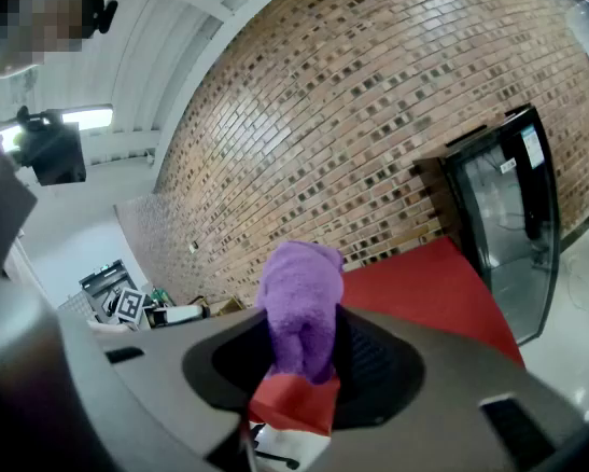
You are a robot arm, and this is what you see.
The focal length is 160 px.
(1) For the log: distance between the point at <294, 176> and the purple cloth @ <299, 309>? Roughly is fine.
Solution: 930 mm
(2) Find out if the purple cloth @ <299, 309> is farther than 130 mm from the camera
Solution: nope
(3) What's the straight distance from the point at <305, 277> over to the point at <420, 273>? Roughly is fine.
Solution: 539 mm
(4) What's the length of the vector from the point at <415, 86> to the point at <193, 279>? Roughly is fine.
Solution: 3133 mm
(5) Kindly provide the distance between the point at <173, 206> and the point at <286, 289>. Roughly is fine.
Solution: 2261 mm
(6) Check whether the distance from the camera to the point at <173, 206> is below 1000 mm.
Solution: nope
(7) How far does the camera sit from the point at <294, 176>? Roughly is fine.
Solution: 928 mm
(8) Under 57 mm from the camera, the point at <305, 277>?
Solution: nope
